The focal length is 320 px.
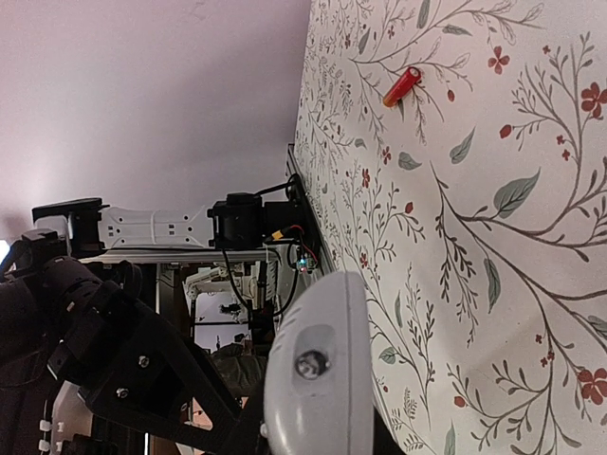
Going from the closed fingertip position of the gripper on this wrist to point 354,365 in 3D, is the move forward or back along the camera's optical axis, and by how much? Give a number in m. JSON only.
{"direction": "back", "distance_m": 0.044}

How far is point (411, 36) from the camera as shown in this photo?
19.7 cm

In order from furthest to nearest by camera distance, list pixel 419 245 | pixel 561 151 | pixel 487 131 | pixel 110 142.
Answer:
pixel 110 142
pixel 419 245
pixel 487 131
pixel 561 151

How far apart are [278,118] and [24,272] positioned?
1.805 ft

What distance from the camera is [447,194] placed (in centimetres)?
17.6

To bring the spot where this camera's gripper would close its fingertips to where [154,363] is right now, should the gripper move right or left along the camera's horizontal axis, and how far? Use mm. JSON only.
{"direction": "left", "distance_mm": 78}

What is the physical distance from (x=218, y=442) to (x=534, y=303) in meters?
0.15

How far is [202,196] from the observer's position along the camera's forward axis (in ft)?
2.39

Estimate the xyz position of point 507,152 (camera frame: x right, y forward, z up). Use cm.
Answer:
(9.3, 12.6, 3.4)

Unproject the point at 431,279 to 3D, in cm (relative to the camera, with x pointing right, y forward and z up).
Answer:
(8.0, 19.3, -3.3)

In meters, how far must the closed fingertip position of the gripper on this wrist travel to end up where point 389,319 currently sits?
0.17

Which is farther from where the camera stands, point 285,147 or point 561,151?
point 285,147

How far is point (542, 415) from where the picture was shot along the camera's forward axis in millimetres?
96

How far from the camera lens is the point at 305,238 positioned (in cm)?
50.6

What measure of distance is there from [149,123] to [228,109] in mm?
171

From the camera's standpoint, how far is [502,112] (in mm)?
127

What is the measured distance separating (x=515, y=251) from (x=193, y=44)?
0.61 metres

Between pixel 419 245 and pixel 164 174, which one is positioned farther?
pixel 164 174

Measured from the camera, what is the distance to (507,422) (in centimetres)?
11.6

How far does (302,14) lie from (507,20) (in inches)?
20.21

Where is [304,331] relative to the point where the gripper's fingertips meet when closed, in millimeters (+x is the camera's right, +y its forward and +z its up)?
(-1, -39, 34)

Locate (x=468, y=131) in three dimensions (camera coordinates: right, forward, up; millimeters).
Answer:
(87, 153, 51)

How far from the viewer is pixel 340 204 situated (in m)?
0.37

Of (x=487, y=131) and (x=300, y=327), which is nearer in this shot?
(x=300, y=327)

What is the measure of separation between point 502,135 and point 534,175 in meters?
0.03

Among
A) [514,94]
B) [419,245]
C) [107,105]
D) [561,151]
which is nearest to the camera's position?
[561,151]

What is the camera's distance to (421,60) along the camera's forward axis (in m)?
0.19
